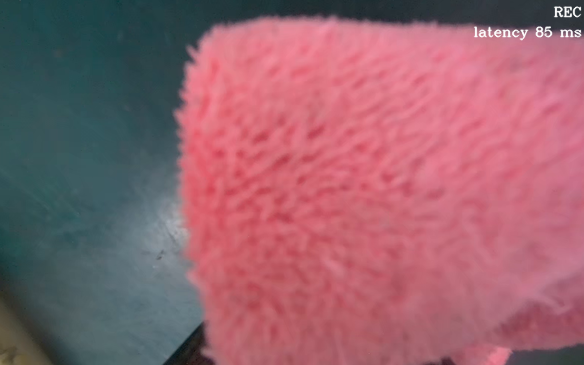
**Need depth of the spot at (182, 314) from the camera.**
113 mm

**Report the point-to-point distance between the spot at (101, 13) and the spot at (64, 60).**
17 mm

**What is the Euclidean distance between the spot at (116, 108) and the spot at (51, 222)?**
53 mm

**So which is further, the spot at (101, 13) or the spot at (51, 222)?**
the spot at (51, 222)

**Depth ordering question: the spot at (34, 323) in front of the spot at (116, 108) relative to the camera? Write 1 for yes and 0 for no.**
0

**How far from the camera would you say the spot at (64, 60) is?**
71 mm

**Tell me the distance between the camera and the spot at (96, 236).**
97 mm

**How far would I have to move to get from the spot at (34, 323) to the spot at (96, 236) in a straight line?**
68 mm

